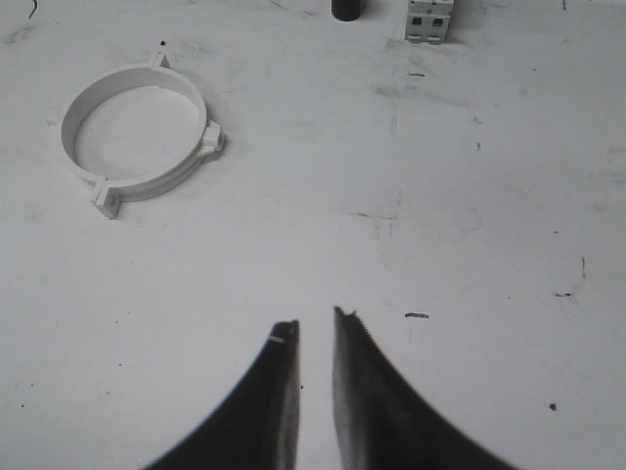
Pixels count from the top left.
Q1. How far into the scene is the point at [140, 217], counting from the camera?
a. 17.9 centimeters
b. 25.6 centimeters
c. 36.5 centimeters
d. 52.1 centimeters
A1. c.

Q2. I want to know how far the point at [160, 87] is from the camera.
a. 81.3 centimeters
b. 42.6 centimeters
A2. b.

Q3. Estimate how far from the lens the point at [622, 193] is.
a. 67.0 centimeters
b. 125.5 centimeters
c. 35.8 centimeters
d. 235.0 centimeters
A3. c.

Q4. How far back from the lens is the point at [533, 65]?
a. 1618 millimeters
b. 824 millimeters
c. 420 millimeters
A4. c.

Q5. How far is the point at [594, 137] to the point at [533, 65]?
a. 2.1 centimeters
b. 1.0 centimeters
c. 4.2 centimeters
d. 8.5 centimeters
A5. d.

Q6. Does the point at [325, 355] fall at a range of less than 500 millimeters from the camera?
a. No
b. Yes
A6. b.

